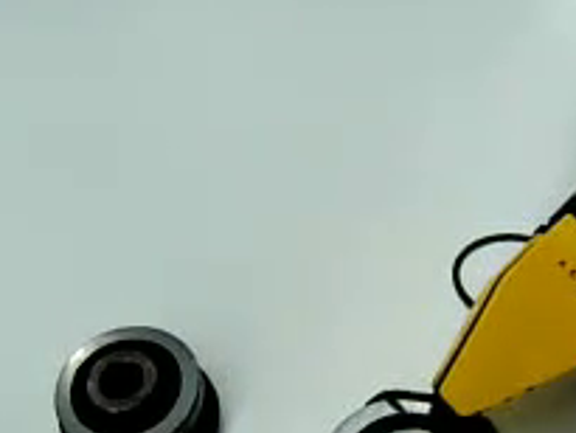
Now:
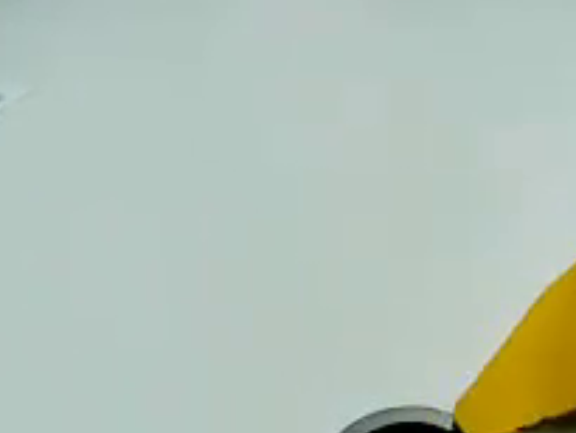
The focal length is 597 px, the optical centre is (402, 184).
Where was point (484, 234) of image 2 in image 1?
[260, 180]
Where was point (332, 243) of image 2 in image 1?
[127, 193]
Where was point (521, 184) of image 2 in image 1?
[309, 133]
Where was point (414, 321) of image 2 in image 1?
[179, 259]
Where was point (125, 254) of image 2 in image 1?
out of view
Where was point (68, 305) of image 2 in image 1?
out of view
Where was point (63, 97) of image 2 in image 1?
out of view
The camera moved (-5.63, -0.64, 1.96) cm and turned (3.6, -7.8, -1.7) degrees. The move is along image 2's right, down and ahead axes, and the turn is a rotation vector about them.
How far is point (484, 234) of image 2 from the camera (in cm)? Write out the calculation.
Match in image 1: (260, 180)
Lens distortion: small
With the camera's turn undone = (260, 180) rotated by (-3.6, 7.8, 1.7) degrees = (343, 214)
Parallax in x = 343 - 484 = -141 px
Pixels from centre = 343 - 402 = -59 px
Depth = (focal length · move right - pixels from centre · move ahead) / parallax = (597 · (-5.63) - (-59) · 1.96) / (-141) = (-3361.11 - (-115.64)) / (-141) = -3245.47 / (-141) = 23.0 cm
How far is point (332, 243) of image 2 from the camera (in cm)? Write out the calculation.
Match in image 1: (127, 193)
Lens distortion: too large to triangulate
Estimated depth ≈ 22.2 cm
